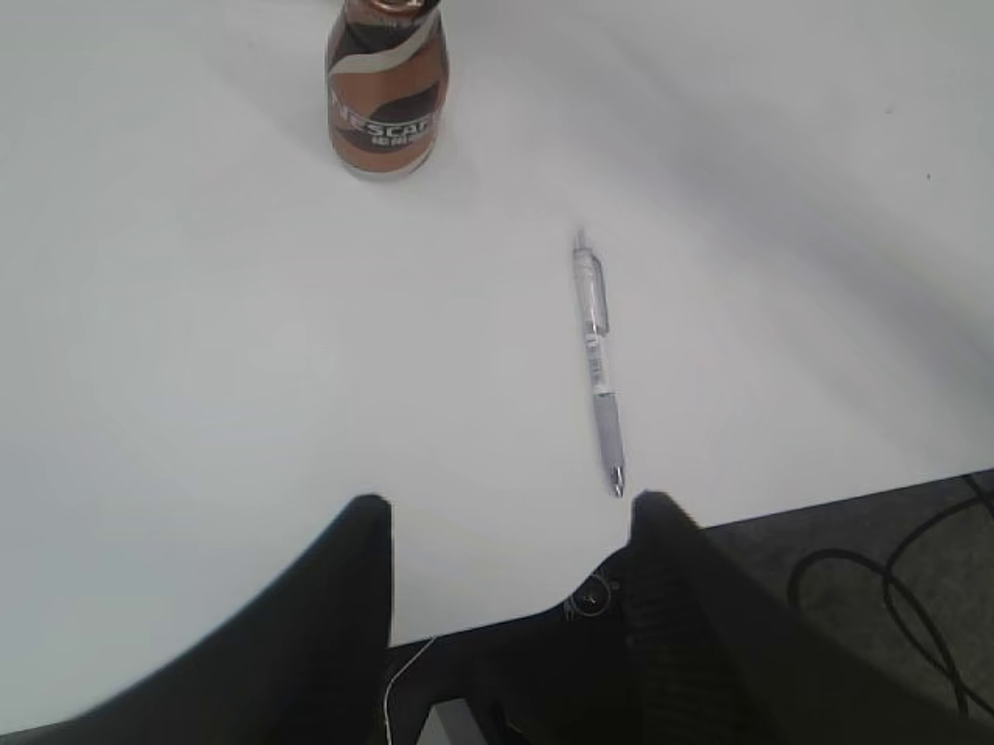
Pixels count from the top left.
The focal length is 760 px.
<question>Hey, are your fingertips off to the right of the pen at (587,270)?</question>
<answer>nope</answer>
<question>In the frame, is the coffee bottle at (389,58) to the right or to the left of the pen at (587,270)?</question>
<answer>left</answer>
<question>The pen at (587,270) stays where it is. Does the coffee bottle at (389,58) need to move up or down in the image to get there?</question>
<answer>down</answer>
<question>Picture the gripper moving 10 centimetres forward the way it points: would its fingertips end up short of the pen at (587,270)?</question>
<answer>yep</answer>
